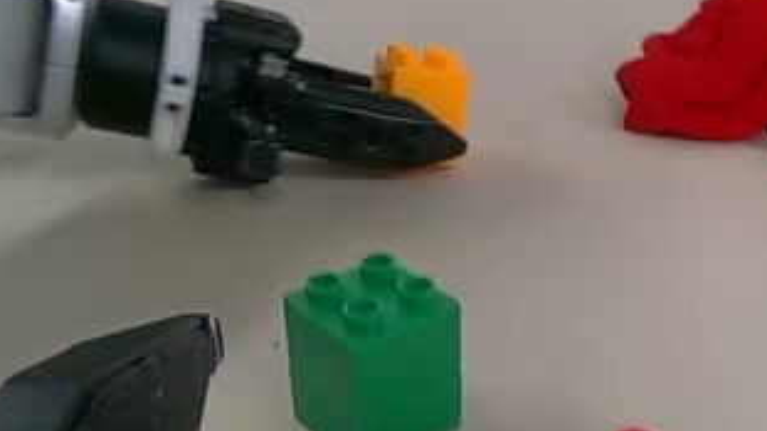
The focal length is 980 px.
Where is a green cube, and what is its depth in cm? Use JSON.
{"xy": [378, 358], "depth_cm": 22.5}
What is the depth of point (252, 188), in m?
0.388
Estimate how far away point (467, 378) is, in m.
0.275
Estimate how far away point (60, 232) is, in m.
0.356
